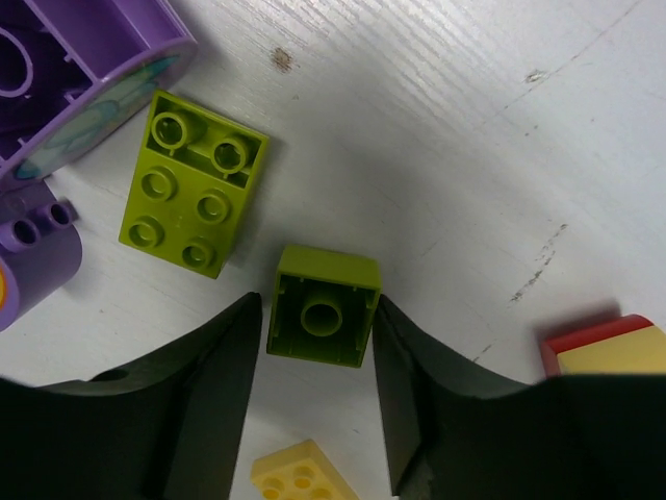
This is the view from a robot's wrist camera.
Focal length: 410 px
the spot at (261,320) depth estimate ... 150mm
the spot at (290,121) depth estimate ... 125mm
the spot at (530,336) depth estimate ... 156mm
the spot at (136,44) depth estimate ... 90mm
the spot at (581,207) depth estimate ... 134mm
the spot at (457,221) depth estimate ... 137mm
